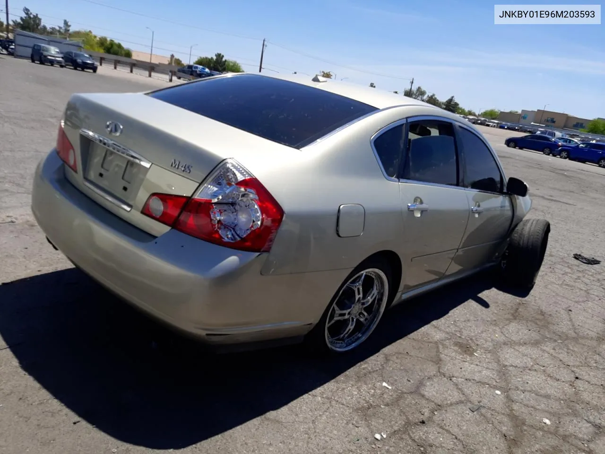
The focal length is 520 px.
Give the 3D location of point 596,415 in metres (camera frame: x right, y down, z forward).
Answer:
(1.84, 1.18, 3.27)

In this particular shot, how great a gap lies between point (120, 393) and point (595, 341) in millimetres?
3813

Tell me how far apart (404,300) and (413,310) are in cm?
68

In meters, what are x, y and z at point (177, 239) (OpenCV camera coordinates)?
(-0.57, 0.06, 2.40)

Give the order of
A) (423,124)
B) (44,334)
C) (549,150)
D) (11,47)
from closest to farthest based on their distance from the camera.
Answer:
(44,334) → (423,124) → (549,150) → (11,47)

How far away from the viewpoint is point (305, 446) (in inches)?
99.3

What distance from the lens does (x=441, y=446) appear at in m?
2.73

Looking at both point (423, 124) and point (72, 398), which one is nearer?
point (72, 398)

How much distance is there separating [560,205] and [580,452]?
1009 centimetres

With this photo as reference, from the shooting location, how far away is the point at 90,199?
2803 millimetres

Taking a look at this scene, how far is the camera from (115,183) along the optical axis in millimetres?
2699

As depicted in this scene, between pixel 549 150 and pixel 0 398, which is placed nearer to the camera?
pixel 0 398

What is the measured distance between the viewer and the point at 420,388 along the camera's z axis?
127 inches

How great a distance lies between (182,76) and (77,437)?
56.8 meters

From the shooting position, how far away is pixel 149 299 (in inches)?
96.1

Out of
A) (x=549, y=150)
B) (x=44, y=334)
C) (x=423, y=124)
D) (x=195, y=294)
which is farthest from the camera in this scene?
(x=549, y=150)

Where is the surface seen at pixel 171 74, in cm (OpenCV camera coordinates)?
(-1172, -1367, 4681)

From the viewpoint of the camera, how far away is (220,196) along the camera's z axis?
7.84ft

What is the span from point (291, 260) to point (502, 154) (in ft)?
87.9

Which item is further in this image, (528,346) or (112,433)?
(528,346)

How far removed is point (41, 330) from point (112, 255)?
3.07 ft

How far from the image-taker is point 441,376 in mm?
3432

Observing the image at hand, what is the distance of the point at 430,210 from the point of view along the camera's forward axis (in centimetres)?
354
